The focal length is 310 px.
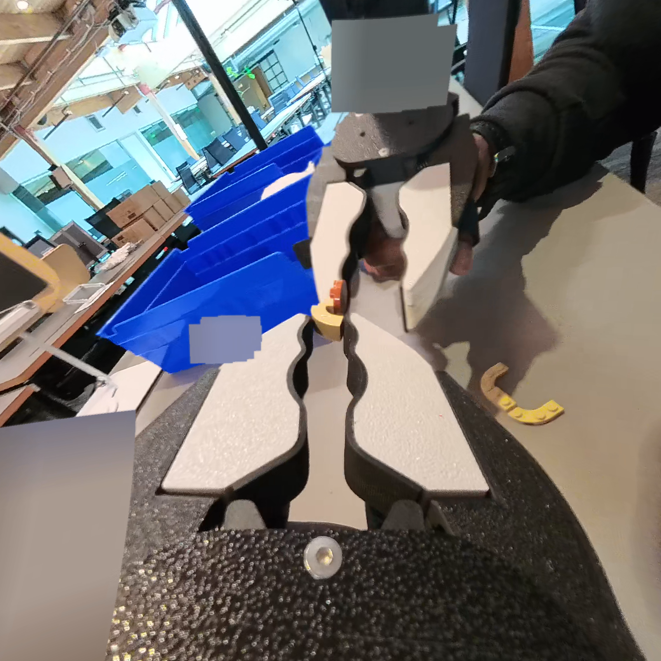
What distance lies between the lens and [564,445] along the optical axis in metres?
0.165

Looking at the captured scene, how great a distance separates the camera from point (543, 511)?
5.8cm

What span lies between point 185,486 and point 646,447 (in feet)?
0.664

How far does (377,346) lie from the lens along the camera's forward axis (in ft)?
0.345

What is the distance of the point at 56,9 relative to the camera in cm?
451.7

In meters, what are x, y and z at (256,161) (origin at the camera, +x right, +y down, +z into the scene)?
(-0.189, -0.427, 0.815)

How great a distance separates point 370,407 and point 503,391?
0.151 m

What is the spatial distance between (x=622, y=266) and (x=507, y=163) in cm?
11.6

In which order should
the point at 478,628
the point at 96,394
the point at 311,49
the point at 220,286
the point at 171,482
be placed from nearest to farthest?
1. the point at 478,628
2. the point at 171,482
3. the point at 220,286
4. the point at 96,394
5. the point at 311,49

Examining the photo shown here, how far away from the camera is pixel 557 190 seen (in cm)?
31.5

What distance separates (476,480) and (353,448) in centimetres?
2.6

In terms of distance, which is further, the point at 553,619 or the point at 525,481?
the point at 525,481

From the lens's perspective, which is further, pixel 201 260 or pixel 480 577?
pixel 201 260

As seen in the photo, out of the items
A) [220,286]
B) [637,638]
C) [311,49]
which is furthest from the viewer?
[311,49]

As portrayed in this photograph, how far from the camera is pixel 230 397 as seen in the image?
0.083 meters

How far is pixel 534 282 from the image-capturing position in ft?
0.830

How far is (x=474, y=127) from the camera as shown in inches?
9.99

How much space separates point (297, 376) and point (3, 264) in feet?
1.859

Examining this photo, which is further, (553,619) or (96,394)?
(96,394)

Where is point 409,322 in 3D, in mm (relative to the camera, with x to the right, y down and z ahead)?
(39, -4, 156)

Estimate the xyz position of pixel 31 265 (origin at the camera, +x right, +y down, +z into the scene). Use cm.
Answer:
(-43.8, -9.4, 45.9)

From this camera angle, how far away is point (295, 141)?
0.751m

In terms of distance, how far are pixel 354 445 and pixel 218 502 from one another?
0.099 feet
